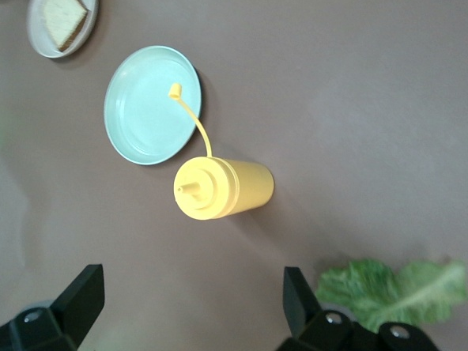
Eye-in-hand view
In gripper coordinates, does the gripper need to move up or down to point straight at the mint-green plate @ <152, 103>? up
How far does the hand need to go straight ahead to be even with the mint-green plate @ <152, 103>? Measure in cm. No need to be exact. 38 centimeters
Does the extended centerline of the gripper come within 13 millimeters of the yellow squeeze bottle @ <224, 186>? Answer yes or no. no
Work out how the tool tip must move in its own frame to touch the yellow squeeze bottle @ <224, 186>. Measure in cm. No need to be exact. right by 2 centimeters, up by 2 centimeters, forward by 13 centimeters
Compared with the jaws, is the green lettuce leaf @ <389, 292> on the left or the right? right
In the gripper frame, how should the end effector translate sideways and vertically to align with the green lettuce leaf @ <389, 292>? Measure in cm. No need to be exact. right by 21 centimeters, down by 11 centimeters
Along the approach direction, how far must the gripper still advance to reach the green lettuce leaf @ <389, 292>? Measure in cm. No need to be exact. 17 centimeters
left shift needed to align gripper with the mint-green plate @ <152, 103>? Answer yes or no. yes
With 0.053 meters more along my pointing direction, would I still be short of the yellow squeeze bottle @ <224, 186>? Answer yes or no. yes
